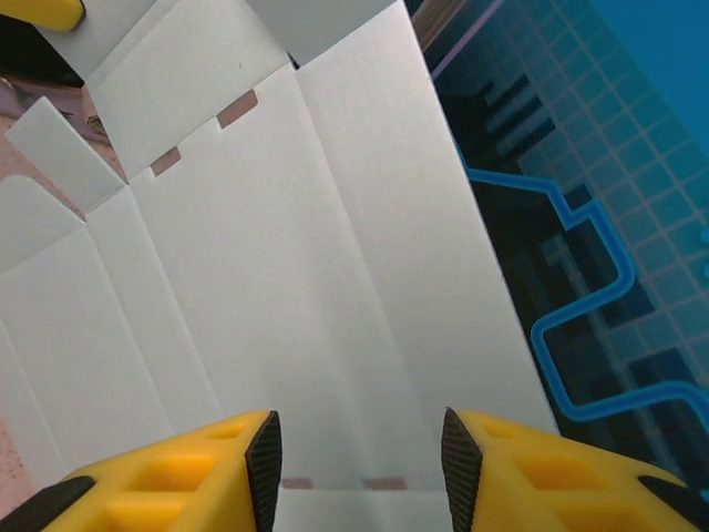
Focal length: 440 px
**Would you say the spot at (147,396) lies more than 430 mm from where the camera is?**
nope

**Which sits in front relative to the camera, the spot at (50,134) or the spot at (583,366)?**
It's the spot at (50,134).

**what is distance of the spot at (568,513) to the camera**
Roughly 57 mm.

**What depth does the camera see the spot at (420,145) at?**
Close to 118 mm.

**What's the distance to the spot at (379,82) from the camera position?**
120 mm, roughly.

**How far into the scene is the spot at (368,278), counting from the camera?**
Close to 137 mm.

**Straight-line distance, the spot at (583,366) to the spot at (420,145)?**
Close to 501 mm.

